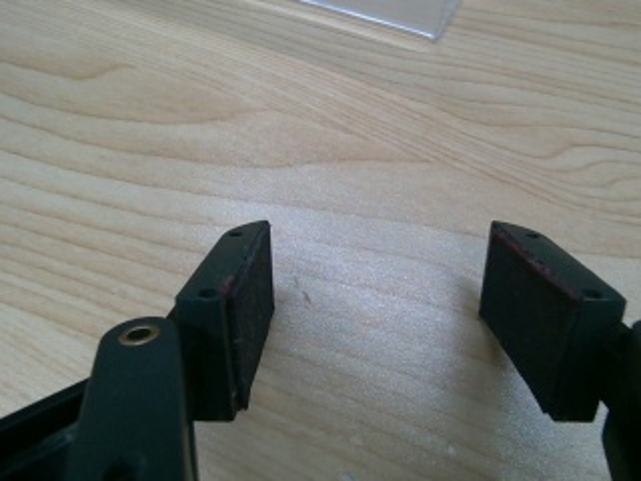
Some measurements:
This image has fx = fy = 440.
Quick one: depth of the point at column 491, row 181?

12.9 centimetres.

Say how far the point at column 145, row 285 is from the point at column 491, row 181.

roughly 10.4 centimetres

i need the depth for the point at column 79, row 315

About 11.6 centimetres.

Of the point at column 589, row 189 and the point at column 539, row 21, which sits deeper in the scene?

The point at column 539, row 21, by depth.

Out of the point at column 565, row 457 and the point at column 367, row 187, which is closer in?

The point at column 565, row 457 is closest.

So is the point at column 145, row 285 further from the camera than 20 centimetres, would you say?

no

